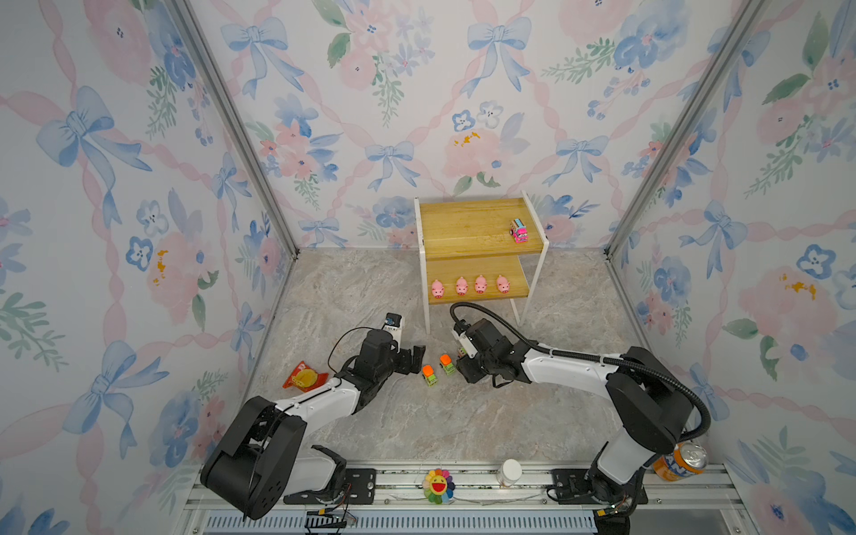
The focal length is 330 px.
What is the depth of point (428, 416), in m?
0.86
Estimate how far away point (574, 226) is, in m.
1.19
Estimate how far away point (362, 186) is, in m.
1.06
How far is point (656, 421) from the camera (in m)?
0.45
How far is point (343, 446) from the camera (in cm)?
81.2
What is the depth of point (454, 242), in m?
0.79
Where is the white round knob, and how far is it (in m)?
(510, 471), 0.708 m
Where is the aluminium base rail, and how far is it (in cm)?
(647, 501), 73.2 cm
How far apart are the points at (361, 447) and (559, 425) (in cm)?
50.0
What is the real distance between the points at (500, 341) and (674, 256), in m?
0.62
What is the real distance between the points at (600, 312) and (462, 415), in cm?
55.8
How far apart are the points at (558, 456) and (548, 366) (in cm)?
34.9
